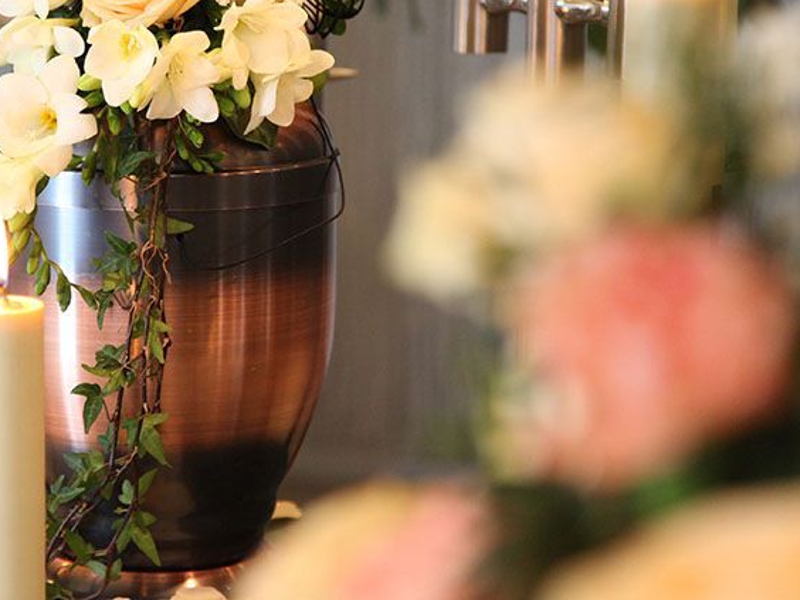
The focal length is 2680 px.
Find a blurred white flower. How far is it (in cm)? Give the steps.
Location: (535, 180)
Endpoints: (390, 240), (677, 124)
Apparent size = √((677 - 390)² + (240 - 124)²) = 310 px
True size ≈ 10.9 cm
Distance from the camera = focal length × true size / apparent size = 2680 × 10.9 / 310 = 94.2 cm
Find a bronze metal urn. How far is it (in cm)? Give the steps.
Location: (214, 334)
Endpoints: (180, 568), (240, 142)
Apparent size = √((240 - 180)² + (568 - 142)²) = 430 px
True size ≈ 25.2 cm
Distance from the camera = focal length × true size / apparent size = 2680 × 25.2 / 430 = 157.1 cm
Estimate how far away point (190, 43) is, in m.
1.537
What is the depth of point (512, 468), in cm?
97.0
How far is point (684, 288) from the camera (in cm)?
91.8
